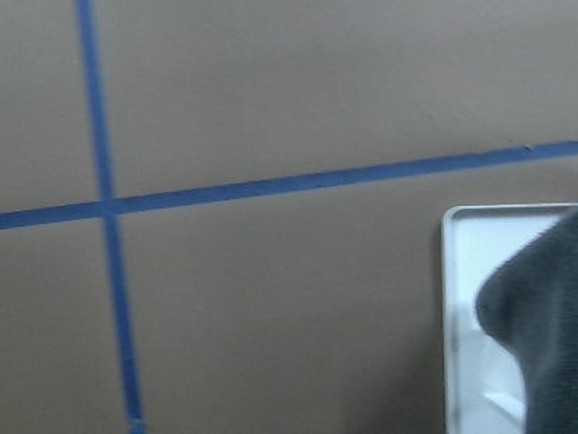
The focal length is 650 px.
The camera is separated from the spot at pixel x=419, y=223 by 39.7 cm.
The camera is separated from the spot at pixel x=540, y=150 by 40.1 cm.
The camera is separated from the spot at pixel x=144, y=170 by 39.5 cm.
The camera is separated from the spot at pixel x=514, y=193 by 39.9 cm.
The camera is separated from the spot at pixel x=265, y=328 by 39.3 cm.
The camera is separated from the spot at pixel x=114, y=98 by 39.7 cm.
